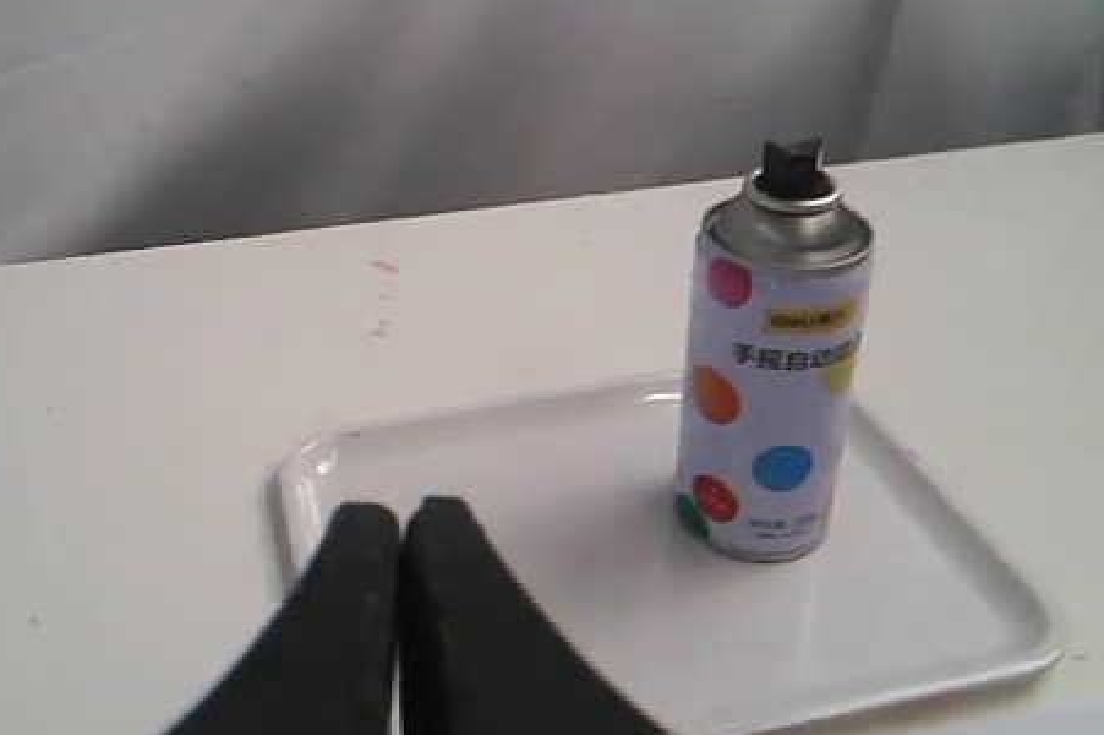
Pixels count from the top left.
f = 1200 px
the spray can actual length (centimeters): 17
the spray can distance from lens (centimeters): 44
distance from camera to the white rimmed tray (centimeters): 45
